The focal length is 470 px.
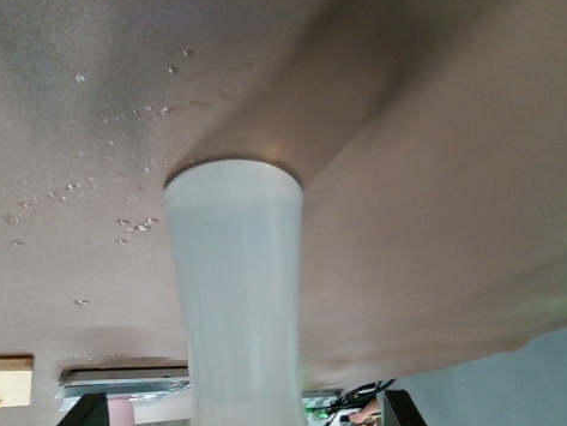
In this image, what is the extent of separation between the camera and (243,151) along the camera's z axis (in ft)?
0.679

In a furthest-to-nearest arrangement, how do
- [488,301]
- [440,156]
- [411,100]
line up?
[488,301]
[440,156]
[411,100]

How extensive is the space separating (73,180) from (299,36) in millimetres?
125

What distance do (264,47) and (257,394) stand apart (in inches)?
5.53

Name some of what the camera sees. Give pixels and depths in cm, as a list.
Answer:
- sauce (241, 335): 21.1 cm

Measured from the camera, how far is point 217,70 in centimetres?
16.1

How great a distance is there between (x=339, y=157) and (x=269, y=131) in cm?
4.2

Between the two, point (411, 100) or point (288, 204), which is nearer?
point (411, 100)

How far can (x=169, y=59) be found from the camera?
0.154 metres

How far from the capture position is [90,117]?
175 mm

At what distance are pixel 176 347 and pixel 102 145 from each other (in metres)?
0.429

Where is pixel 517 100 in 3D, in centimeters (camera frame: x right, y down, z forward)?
(9.7, -4.7, 19.4)

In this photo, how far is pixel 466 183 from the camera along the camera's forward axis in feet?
0.840

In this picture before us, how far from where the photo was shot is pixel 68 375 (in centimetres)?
62.5

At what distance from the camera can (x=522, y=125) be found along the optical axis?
0.697 feet

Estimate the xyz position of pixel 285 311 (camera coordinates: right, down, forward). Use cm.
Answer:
(0.1, 4.7, 22.3)

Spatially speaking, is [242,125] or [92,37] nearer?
[92,37]

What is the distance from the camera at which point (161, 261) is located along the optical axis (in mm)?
310
